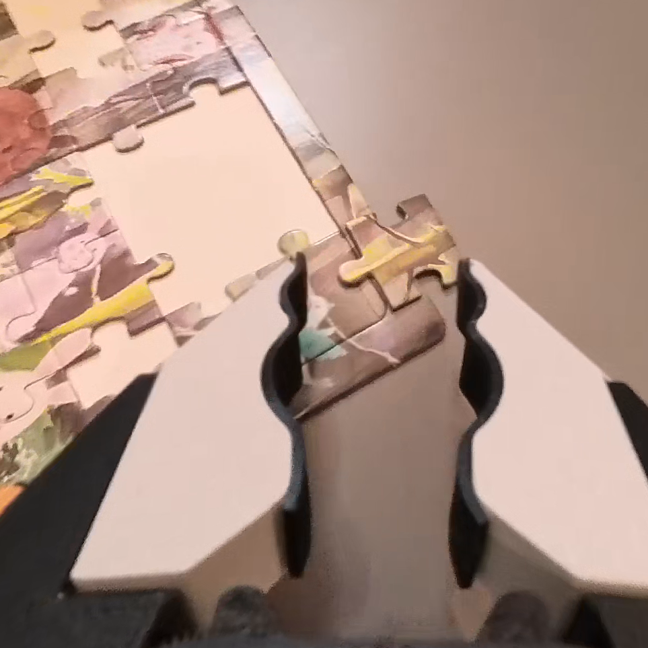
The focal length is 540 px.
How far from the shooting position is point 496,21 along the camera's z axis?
20.8 centimetres

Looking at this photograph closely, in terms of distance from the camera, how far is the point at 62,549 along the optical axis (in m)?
0.070

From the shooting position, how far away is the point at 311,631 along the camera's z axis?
148 millimetres

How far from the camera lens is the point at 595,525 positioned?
65 millimetres

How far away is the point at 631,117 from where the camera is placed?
19.3 centimetres
